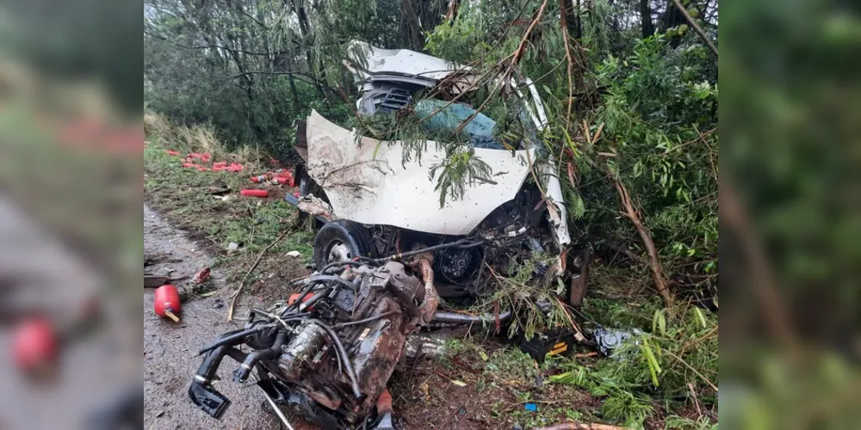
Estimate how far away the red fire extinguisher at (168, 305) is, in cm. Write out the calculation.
Edge pixels: (170, 283), (170, 319)
Physical size: about 31.7 cm
Size in pixels = 319 - 283 = 36 px
Focal length: about 420 px
Depth = focal length * physical size / size in pixels = 420 * 31.7 / 36 = 369.8 cm
